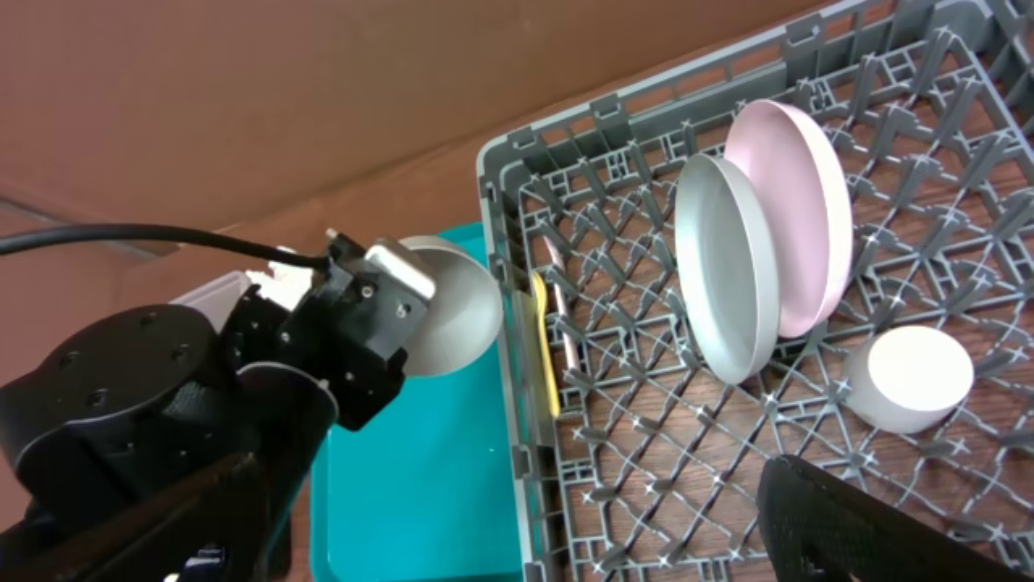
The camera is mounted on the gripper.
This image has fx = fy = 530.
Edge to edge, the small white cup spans 8.7 cm.
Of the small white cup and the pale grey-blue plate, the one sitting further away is the pale grey-blue plate.
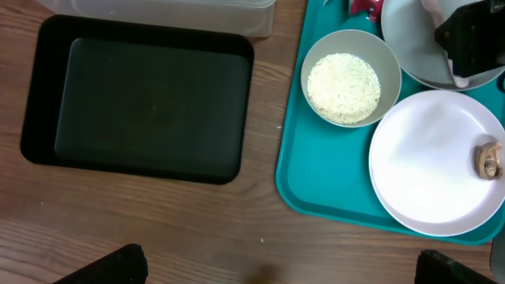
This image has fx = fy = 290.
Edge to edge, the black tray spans 26.7 cm.
